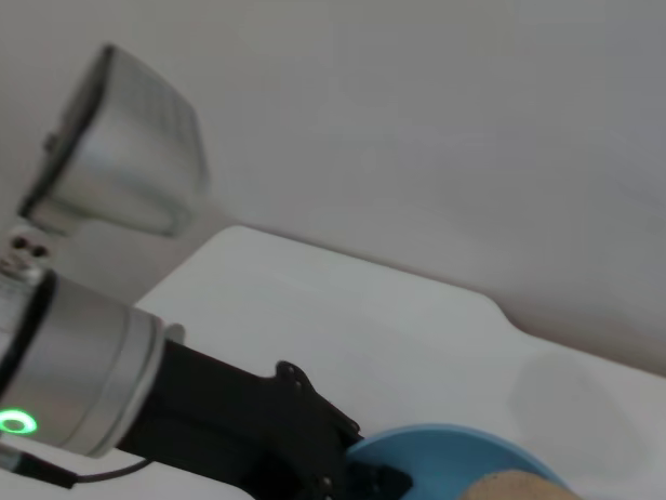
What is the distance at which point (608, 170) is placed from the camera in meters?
0.361

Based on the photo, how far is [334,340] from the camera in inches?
20.50

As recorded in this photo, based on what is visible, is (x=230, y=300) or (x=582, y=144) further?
(x=230, y=300)

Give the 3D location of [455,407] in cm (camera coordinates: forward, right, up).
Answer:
(44.5, 8.3, -10.7)

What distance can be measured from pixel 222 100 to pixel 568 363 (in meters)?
0.336

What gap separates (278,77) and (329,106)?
0.149ft

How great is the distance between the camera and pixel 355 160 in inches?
19.39

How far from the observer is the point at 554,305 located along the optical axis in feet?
1.516

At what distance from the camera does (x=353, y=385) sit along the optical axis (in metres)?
0.481

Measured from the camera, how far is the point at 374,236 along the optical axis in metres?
0.542

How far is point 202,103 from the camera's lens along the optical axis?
1.864 ft

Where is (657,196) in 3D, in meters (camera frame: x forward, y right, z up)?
(0.352, 0.173, 0.029)

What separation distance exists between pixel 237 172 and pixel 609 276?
0.341 meters

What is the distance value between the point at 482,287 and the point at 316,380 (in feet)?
0.476

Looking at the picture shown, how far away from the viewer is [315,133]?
499 mm

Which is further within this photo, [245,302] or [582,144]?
[245,302]

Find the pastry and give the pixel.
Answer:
[521,491]
